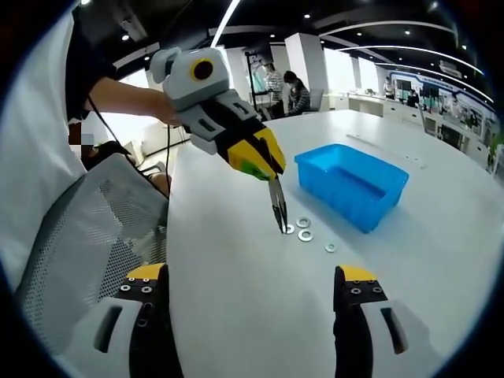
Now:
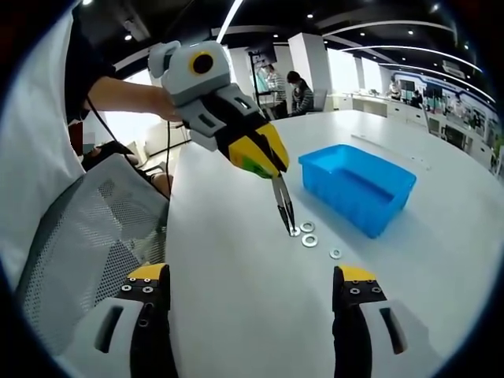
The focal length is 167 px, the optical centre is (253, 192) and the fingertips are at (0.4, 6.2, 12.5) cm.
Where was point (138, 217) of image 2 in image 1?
[138, 216]
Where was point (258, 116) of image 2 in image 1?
[256, 121]
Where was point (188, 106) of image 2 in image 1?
[188, 111]
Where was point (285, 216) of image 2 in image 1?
[278, 216]
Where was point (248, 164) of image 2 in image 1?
[246, 167]
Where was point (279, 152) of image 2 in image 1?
[276, 155]
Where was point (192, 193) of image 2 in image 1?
[190, 192]
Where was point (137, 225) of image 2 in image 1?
[137, 224]
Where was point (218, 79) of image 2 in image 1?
[217, 85]
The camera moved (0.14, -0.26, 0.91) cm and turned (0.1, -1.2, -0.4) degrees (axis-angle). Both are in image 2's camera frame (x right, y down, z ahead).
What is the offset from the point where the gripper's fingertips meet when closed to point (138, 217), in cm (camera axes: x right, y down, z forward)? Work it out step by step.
Match in image 1: (138, 216)
Lens distortion: too large to triangulate
Depth ≈ 24.2 cm
Right of the camera ≈ -20.2 cm
Down from the camera ≈ 4.4 cm
Offset = (right, down, depth) - fingertips = (-20.2, 4.4, 24.2) - (0.4, 6.2, 12.5) = (-20.6, -1.8, 11.7) cm
Between the fingers? no
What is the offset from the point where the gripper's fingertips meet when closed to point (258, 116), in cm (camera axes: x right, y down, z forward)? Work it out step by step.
Match in image 1: (256, 121)
Lens distortion: small
Corrected for the turn = (256, 121) rotated by (-0.1, 1.2, 0.4) degrees = (260, 121)
Disparity in y = 121 - 116 = 5 px, too small to triangulate
Depth ≈ 15.7 cm
Right of the camera ≈ 0.5 cm
Down from the camera ≈ -7.7 cm
Offset = (right, down, depth) - fingertips = (0.5, -7.7, 15.7) - (0.4, 6.2, 12.5) = (0.1, -13.9, 3.2) cm
Between the fingers? no
